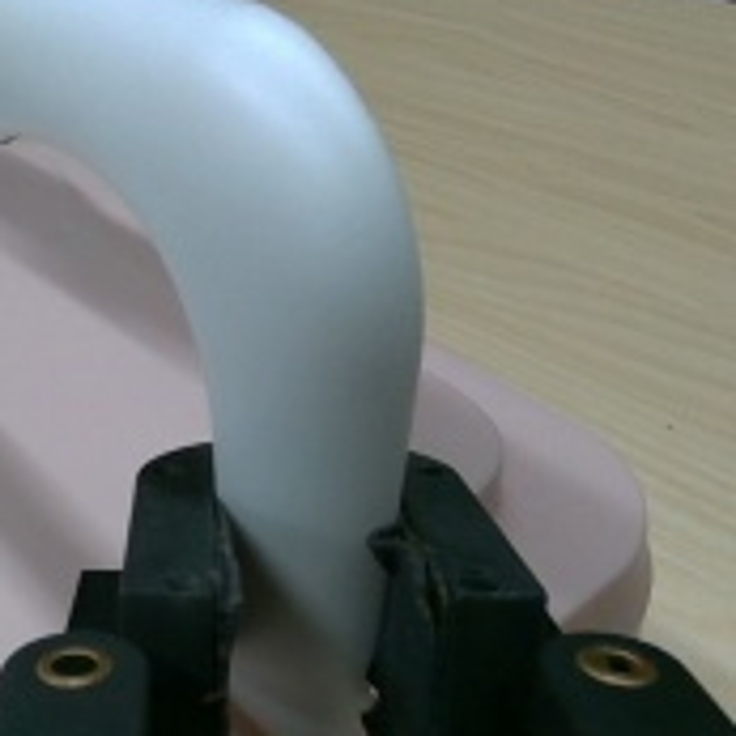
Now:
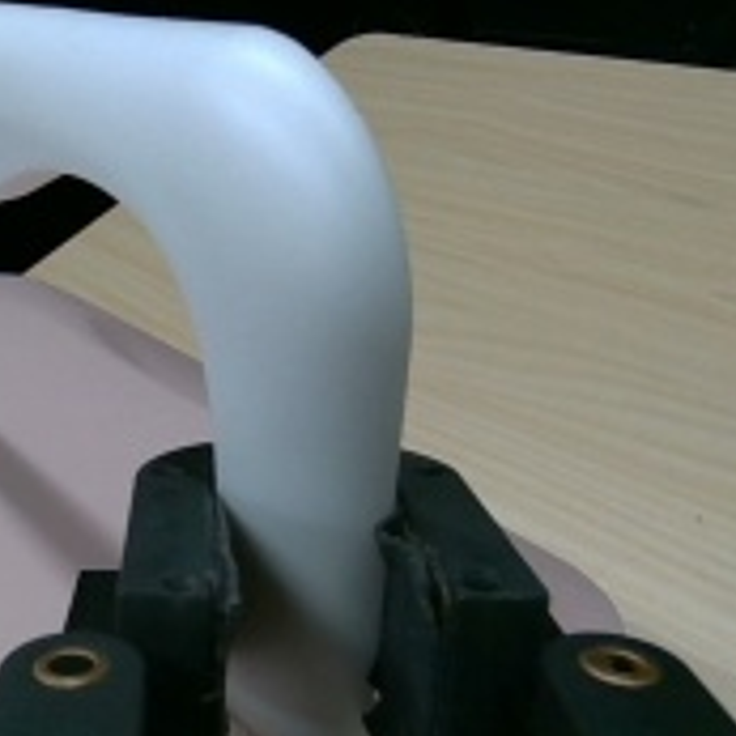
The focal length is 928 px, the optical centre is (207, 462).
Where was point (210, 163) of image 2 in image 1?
moved
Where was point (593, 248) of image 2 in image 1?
[579, 165]
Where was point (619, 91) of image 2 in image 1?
[612, 13]
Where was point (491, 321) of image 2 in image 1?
[473, 229]
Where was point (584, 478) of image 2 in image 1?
[560, 385]
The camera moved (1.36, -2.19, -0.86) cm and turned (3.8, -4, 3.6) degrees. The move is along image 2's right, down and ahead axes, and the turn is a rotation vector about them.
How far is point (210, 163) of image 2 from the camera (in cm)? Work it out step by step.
In image 1: it moved, so can't triangulate
Estimated depth ≈ 7.4 cm
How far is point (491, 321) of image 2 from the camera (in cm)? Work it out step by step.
In image 1: (473, 229)
Lens distortion: small
With the camera's turn undone = (473, 229) rotated by (-3.8, 4, -3.6) degrees = (527, 271)
Parallax in y = 271 − 321 = -50 px
Pixels from centre = 271 − 462 = -191 px
Depth = (focal length × move down − pixels from centre × move ahead) / parallax = (928 × (-2.19) − (-191) × (-0.86)) / (-50) = (-2032.32 − 164.26) / (-50) = -2196.58 / (-50) = 43.9 cm
